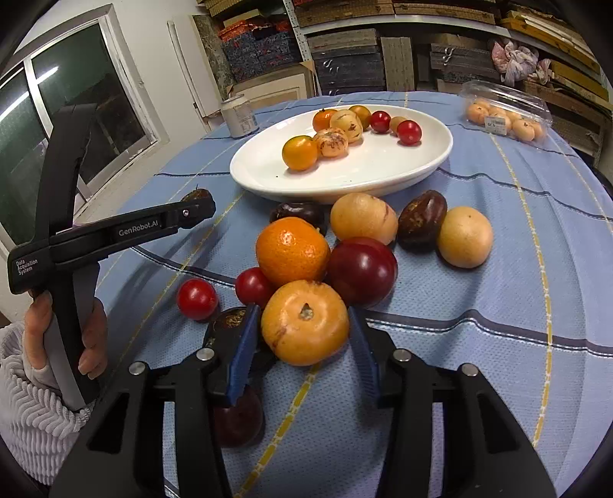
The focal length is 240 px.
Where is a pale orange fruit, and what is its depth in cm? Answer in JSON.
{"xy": [304, 321], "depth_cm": 10.5}
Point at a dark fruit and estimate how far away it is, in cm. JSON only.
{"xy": [238, 417], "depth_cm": 8.5}
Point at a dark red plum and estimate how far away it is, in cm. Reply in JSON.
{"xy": [362, 270], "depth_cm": 11.6}
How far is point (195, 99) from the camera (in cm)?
118.1
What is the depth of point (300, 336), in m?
0.10
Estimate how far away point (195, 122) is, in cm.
125.3
